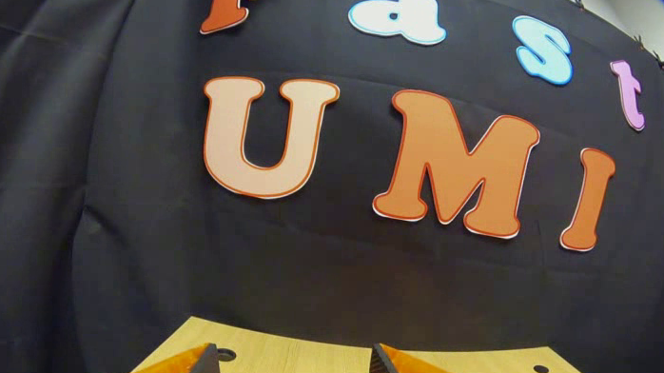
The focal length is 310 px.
<question>Measure the straight-line distance from the spot at pixel (x=322, y=205) to the worktop at pixel (x=296, y=360).
(A) 9.6 inches
(B) 16.3 inches</question>
<answer>(B)</answer>
<question>need distance the spot at pixel (x=154, y=84) to the spot at pixel (x=200, y=96)
(A) 5.1 inches
(B) 1.3 inches
(C) 2.6 inches</question>
<answer>(A)</answer>
<question>In this picture, how far from the camera is the spot at pixel (x=200, y=96)?
(A) 26.5 inches
(B) 56.9 inches</question>
<answer>(A)</answer>
<question>Could you estimate how far the spot at pixel (x=361, y=12) is from the camera?
(A) 25.1 inches
(B) 100.4 inches
(C) 200.6 inches
(D) 50.2 inches</question>
<answer>(A)</answer>
